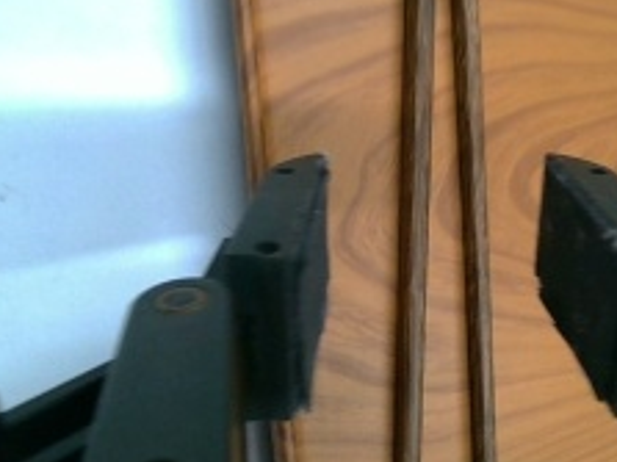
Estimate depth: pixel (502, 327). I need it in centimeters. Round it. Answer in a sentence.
The distance from the camera to pixel (502, 327) comes out to 16 cm.
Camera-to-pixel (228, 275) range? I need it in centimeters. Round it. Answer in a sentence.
From the viewpoint of this photo, pixel (228, 275) is 8 cm away.
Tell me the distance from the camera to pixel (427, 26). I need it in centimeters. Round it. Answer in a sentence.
Relative to the camera, pixel (427, 26) sits at a depth of 15 cm.
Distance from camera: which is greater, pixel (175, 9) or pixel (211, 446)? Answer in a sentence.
Between pixel (175, 9) and pixel (211, 446), the greater distance from the camera belongs to pixel (175, 9).
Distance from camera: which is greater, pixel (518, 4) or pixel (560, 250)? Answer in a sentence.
Of the two, pixel (518, 4) and pixel (560, 250), the farther is pixel (518, 4).
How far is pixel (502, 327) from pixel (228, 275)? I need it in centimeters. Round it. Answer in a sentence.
The distance of pixel (502, 327) from pixel (228, 275) is about 10 cm.
